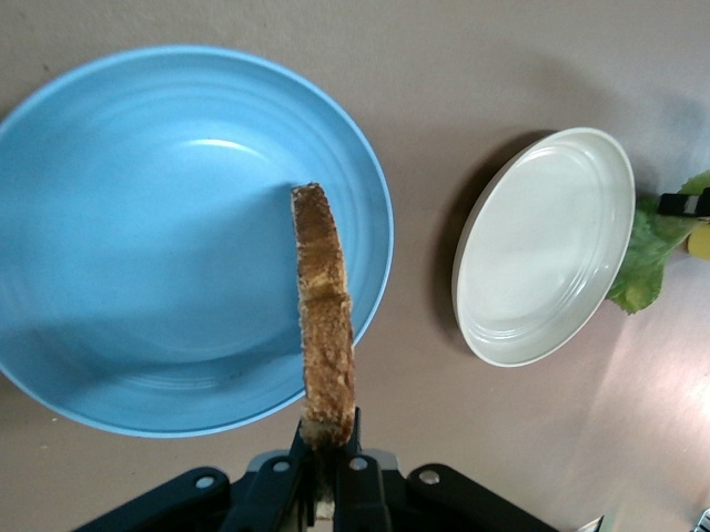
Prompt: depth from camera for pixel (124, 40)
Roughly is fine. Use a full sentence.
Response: The camera sees pixel (124, 40) at a depth of 19 centimetres.

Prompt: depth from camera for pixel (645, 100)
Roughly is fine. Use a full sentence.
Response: The camera sees pixel (645, 100) at a depth of 37 centimetres.

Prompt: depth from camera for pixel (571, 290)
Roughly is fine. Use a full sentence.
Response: The camera sees pixel (571, 290) at a depth of 40 centimetres.

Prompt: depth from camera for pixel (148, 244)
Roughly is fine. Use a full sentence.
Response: The camera sees pixel (148, 244) at a depth of 21 centimetres.

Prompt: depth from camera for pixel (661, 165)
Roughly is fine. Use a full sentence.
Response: The camera sees pixel (661, 165) at a depth of 42 centimetres.

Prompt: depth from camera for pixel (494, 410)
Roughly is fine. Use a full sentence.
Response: The camera sees pixel (494, 410) at a depth of 43 centimetres.

